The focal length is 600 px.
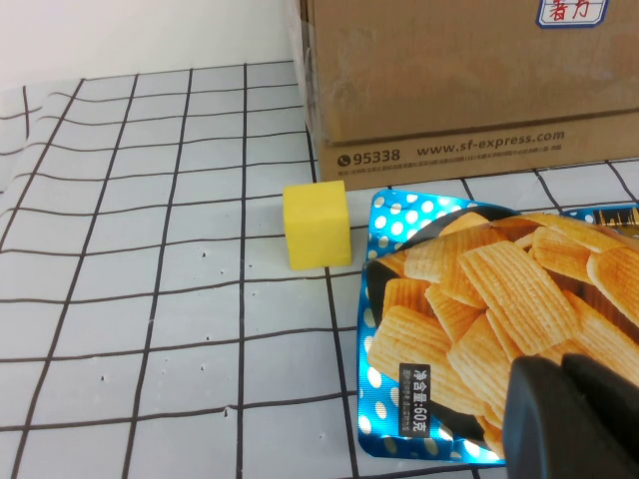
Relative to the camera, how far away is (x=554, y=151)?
0.39 meters

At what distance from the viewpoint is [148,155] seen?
45.1 centimetres

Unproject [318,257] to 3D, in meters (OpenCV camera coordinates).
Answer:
(0.001, 0.003, 0.341)

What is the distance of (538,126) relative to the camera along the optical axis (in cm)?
37.7

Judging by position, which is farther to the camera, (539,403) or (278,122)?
(278,122)

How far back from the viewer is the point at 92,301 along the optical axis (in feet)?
1.11

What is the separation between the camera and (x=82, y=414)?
0.28 meters

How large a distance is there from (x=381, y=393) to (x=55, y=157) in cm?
34.2

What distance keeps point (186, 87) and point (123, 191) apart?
15.4 centimetres

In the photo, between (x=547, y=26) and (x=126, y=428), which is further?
(x=547, y=26)

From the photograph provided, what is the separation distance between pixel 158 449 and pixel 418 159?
0.23 metres

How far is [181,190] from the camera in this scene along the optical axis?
1.357 feet

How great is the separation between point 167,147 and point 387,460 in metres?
0.30

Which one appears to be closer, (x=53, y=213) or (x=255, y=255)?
(x=255, y=255)

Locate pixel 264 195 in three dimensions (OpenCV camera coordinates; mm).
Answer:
(-35, -39, 404)

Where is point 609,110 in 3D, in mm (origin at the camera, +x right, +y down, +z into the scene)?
(180, -87, 375)

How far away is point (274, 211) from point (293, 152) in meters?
0.07

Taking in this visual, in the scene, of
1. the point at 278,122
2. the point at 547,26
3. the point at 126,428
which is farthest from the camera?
the point at 278,122

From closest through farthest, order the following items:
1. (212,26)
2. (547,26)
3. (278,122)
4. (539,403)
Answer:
(539,403)
(547,26)
(278,122)
(212,26)

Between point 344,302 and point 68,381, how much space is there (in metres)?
0.14

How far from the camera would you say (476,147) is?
384mm

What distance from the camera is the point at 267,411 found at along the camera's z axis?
0.906 ft

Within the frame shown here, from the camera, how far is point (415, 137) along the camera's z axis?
374 mm
